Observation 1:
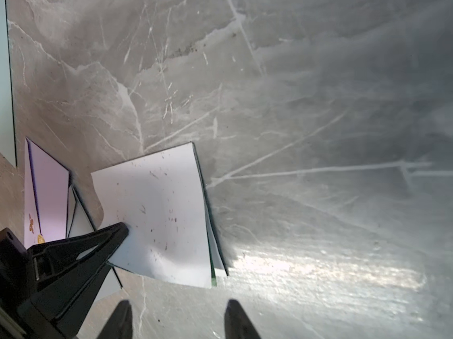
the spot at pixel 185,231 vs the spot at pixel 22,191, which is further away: The spot at pixel 22,191
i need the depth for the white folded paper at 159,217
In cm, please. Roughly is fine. 20 centimeters
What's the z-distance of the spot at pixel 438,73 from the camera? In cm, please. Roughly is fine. 11 centimeters
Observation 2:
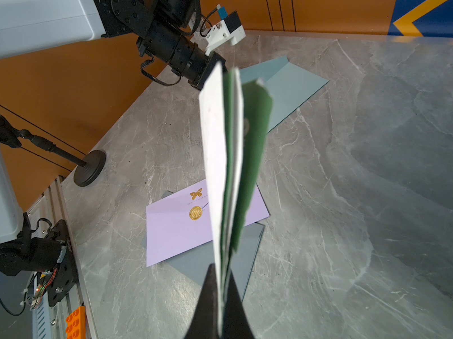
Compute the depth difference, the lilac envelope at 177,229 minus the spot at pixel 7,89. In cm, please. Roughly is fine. -15 centimeters
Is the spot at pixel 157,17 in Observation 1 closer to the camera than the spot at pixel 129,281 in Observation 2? Yes
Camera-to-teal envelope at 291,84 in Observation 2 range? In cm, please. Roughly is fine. 40 centimeters
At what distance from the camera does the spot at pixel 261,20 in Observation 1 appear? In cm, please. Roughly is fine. 13 centimeters
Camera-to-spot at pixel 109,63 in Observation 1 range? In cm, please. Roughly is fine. 20 centimeters
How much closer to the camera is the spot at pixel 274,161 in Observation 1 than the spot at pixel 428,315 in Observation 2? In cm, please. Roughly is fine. 5 centimeters
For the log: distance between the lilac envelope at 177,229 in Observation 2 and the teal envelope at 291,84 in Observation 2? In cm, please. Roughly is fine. 36 centimeters
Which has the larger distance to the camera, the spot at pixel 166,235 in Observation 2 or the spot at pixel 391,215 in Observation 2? The spot at pixel 166,235 in Observation 2
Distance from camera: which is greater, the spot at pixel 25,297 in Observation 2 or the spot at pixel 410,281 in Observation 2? The spot at pixel 25,297 in Observation 2
